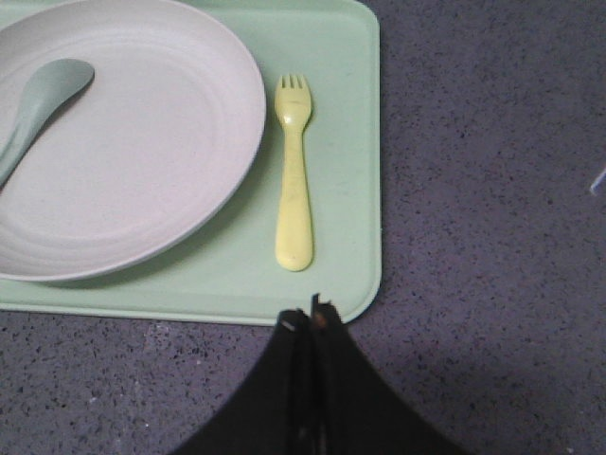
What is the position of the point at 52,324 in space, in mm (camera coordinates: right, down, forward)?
(-139, 61, 264)

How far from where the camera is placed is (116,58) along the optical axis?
1.179 feet

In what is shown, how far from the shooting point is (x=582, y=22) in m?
0.374

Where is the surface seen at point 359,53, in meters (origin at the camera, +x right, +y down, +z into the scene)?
(0.046, -0.125, 0.360)

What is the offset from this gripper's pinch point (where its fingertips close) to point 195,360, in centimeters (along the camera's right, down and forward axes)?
(-5.9, 4.6, 13.6)

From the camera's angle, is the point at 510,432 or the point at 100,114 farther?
the point at 100,114

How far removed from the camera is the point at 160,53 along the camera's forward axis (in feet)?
1.185

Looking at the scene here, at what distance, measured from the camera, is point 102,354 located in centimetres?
25.5

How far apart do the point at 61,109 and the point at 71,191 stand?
7.3cm

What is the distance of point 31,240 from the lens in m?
0.287

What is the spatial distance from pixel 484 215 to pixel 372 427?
0.250m

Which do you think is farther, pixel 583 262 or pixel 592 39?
pixel 592 39

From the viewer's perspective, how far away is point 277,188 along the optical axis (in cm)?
30.4

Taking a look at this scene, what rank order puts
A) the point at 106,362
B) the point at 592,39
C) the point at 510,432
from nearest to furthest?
the point at 510,432
the point at 106,362
the point at 592,39

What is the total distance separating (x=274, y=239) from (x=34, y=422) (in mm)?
157

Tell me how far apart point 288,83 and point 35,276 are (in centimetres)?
20.7

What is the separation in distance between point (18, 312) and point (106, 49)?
20.5 cm

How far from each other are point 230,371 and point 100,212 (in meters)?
0.131

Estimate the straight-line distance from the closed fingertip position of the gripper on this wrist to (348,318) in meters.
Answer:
0.138

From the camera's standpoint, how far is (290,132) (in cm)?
32.0

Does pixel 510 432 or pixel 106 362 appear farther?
pixel 106 362

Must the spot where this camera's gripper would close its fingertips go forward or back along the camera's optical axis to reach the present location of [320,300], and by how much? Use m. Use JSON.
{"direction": "forward", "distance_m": 0.149}

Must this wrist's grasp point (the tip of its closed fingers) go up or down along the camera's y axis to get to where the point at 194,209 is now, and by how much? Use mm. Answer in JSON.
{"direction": "up", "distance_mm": 37}

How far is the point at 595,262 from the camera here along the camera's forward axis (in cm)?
27.5

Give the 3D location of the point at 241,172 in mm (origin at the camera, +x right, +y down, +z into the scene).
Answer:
(-34, -26, 276)

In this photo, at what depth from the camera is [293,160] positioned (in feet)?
1.015

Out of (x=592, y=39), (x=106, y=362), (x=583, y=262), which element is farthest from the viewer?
(x=592, y=39)
